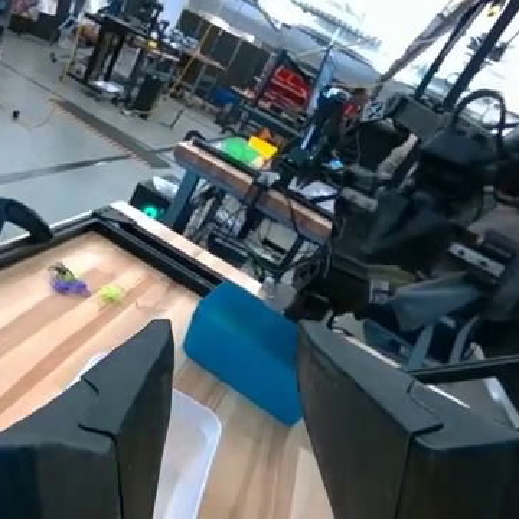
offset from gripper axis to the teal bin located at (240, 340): right by 4.0 centimetres and down by 21.6 centimetres
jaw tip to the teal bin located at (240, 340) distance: 44.5 centimetres
